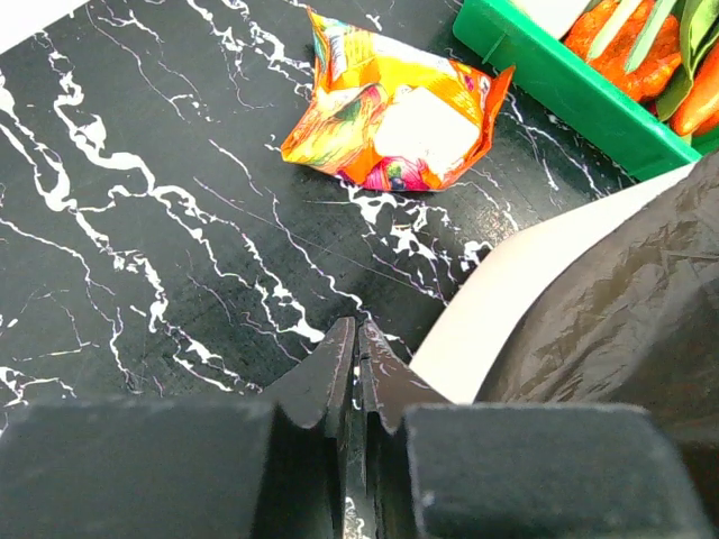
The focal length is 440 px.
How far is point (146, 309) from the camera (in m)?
0.288
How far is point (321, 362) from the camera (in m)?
0.105
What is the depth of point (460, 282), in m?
0.328
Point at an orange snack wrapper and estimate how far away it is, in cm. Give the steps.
Pixel: (400, 117)
Edges: (313, 92), (492, 143)
Size in the image = √((492 − 313)² + (143 − 92)²) = 186 px
Physical size ≈ 12.7 cm
Distance = focal length × physical size ÷ size in the image = 440 × 12.7 ÷ 186 = 30.0 cm
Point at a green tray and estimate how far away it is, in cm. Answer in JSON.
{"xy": [490, 27], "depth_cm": 31.6}
